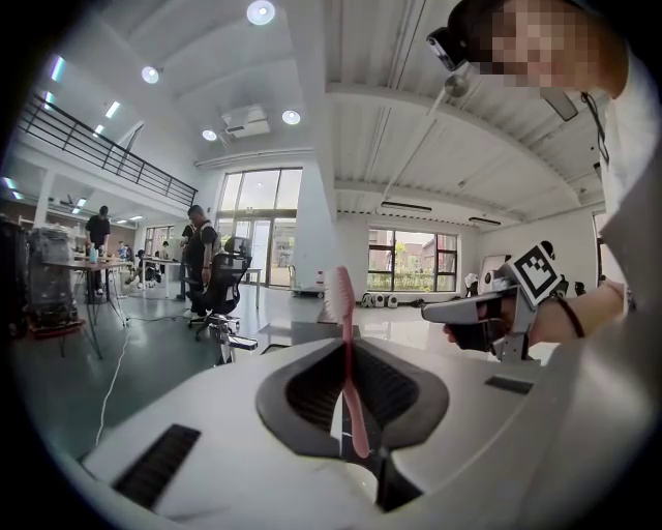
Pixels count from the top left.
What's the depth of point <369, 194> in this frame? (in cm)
Point <369, 194> has a depth from the camera of 272.8 cm.

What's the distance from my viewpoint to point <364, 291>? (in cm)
The depth of point <364, 291> is 432.1 cm.

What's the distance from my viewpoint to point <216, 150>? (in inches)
Looking through the camera, point <216, 150> is about 144.0 in away.

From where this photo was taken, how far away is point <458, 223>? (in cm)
Along the camera's viewing axis, point <458, 223> is 436.4 cm out.

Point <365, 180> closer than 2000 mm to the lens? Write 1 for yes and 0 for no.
0

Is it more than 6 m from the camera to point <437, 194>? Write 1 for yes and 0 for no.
0

